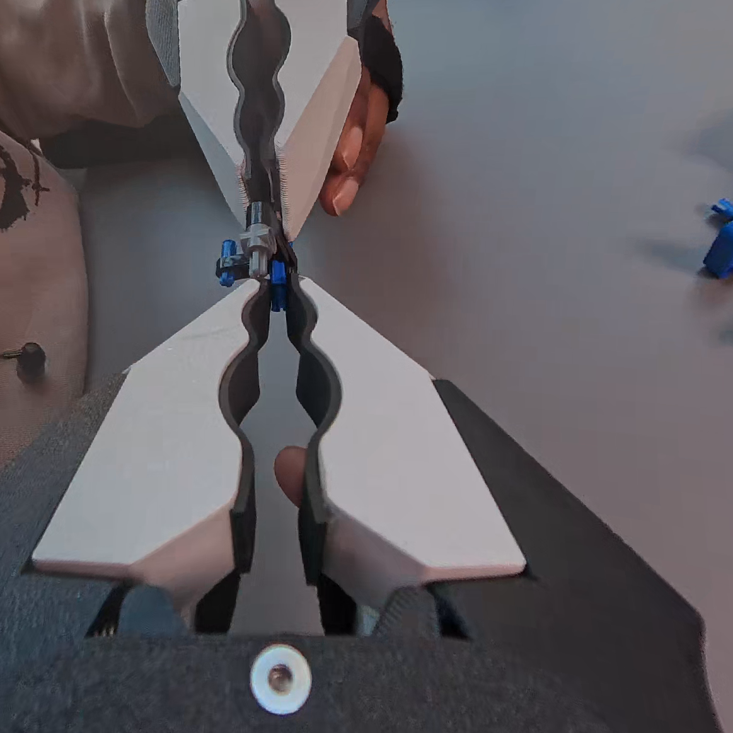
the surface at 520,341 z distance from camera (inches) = 8.1
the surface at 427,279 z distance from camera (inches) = 8.8
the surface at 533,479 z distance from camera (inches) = 3.2
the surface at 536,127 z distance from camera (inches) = 9.6
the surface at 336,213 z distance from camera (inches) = 7.5
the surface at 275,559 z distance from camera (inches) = 7.6
